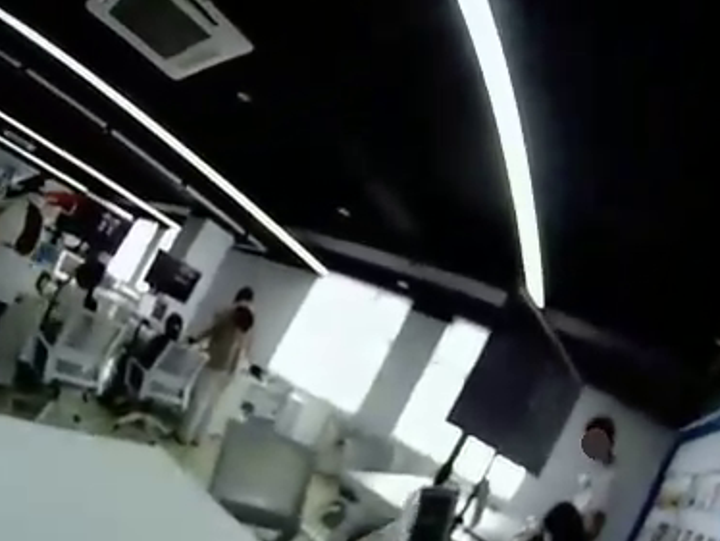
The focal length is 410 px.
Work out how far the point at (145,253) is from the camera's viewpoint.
Close to 647.9 cm.

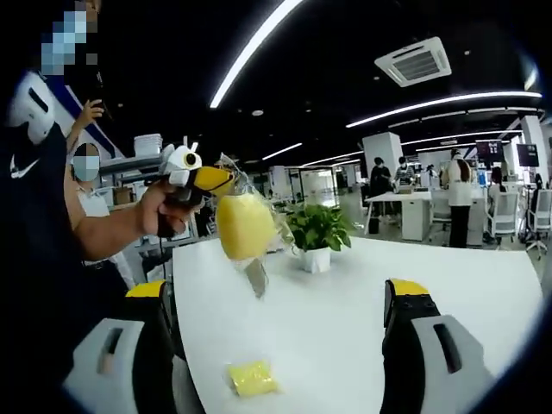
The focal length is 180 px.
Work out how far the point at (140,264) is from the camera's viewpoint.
Close to 112.9 cm.

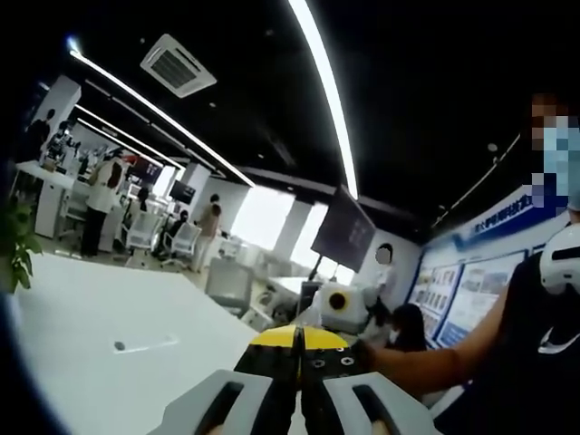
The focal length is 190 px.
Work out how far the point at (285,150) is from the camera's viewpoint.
Close to 351.5 cm.

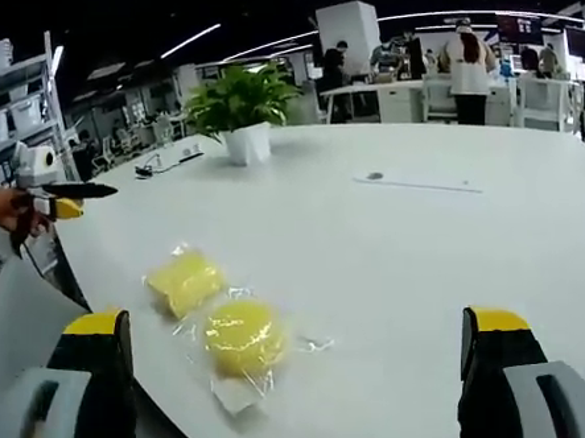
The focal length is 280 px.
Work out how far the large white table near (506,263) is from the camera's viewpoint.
Close to 28.7 cm.

